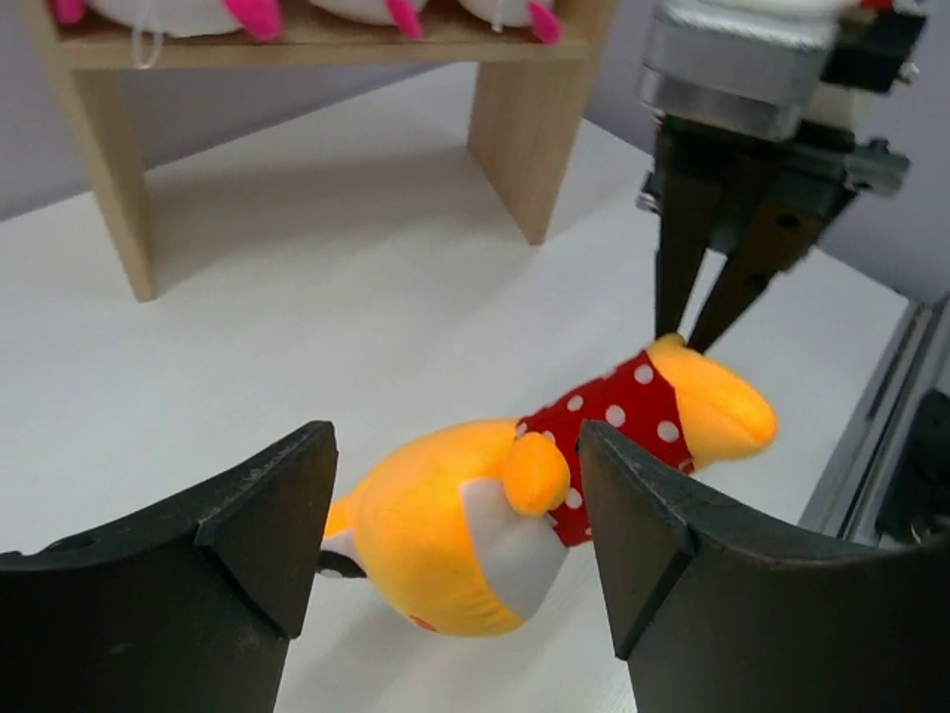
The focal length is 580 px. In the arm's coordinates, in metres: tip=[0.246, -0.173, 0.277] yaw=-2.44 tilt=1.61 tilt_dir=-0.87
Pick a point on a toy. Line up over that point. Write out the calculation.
Toy: pixel (463, 526)
Where the gripper would land: (432, 573)
Error right in the picture ~ 0.010 m
Error up in the picture ~ 0.011 m
Picture right, in the arm's axes = (cos(yaw), sin(yaw)) = (cos(-2.44), sin(-2.44)) = (-0.764, -0.645)
Picture up, in the arm's axes = (-sin(yaw), cos(yaw)) = (0.645, -0.764)
Move = error right * picture right + error up * picture up = 0.010 * (-0.764, -0.645) + 0.011 * (0.645, -0.764) = (-0.001, -0.015) m
Goal = tip + move = (0.246, -0.173) + (-0.001, -0.015) = (0.245, -0.188) m
Distance to move = sqrt((-0.001)**2 + (-0.015)**2) = 0.015 m
Already lined up (within 0.02 m)? 0.015 < 0.02, so yes
